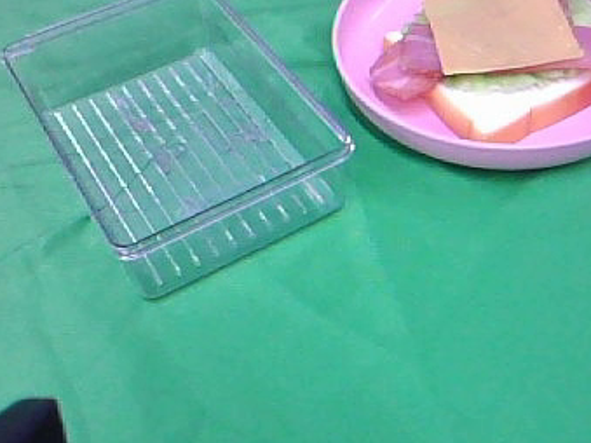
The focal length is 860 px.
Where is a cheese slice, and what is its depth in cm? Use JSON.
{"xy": [490, 25], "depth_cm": 52.2}
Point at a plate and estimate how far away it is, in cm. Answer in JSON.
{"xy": [382, 2], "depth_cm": 57.2}
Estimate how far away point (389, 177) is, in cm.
49.2
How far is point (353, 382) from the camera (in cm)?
40.7
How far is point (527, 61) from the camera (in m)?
0.496
